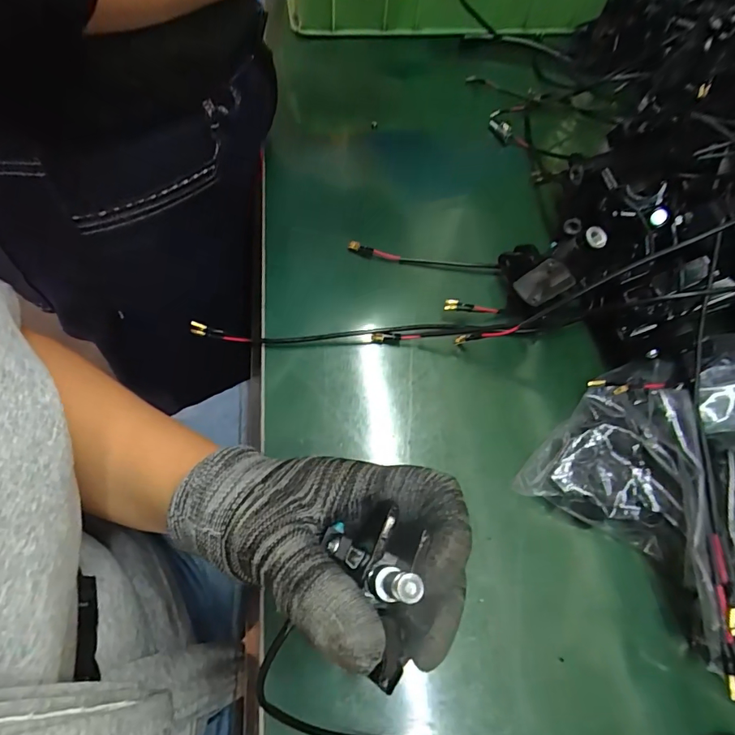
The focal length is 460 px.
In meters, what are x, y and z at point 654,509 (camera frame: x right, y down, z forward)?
(0.164, 0.081, 0.262)

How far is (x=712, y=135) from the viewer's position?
1.253 ft

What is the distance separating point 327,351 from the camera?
0.341m

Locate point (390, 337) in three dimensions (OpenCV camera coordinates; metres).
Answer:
(0.017, -0.023, 0.345)

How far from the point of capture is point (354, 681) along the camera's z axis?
0.781 ft

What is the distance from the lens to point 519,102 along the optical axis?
0.542 metres

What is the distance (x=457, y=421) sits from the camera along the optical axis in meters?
0.320

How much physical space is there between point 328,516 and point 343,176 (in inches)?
19.22

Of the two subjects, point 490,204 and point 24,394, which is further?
point 490,204

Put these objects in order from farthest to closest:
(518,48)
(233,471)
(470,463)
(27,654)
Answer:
(518,48), (470,463), (233,471), (27,654)

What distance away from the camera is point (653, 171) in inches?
14.36

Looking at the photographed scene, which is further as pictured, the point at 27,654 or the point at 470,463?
the point at 470,463

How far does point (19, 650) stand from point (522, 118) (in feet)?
2.014

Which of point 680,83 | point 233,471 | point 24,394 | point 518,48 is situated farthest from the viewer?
point 518,48

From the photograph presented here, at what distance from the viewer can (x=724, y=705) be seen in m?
0.253

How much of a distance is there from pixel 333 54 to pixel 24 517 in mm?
642

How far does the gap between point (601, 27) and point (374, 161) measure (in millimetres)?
356

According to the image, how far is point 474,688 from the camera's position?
0.783ft

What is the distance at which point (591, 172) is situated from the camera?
0.370 meters

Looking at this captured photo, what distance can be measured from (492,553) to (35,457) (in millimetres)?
237

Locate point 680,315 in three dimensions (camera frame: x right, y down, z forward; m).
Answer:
(0.213, -0.035, 0.312)

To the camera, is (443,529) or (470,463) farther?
(470,463)

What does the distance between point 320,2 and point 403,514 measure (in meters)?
0.552
